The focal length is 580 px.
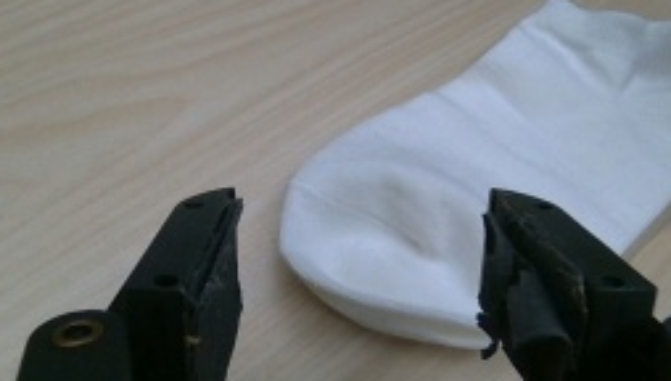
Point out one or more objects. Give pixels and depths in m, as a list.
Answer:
- sock (532, 173): 0.192 m

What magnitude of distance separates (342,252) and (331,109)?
0.207 feet

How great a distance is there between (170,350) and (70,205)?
0.347ft

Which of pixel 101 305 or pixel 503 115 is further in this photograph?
pixel 503 115

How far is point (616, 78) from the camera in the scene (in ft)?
0.738

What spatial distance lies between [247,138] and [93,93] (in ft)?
0.175

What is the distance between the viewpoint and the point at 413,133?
7.33 inches

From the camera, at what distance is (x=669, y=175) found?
207mm

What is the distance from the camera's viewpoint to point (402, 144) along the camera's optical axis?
181 millimetres

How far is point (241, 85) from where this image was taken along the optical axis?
201 mm

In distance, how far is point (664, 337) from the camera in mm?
66

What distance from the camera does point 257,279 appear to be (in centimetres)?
15.7

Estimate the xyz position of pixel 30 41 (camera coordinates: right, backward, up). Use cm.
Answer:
(-10.7, -19.7, 5.2)

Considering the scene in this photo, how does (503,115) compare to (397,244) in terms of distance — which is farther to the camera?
(503,115)

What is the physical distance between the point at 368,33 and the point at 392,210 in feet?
0.308

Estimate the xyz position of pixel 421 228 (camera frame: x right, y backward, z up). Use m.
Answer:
(0.024, -0.162, -0.011)

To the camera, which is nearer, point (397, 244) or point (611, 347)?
point (611, 347)

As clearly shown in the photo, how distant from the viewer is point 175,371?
0.238ft
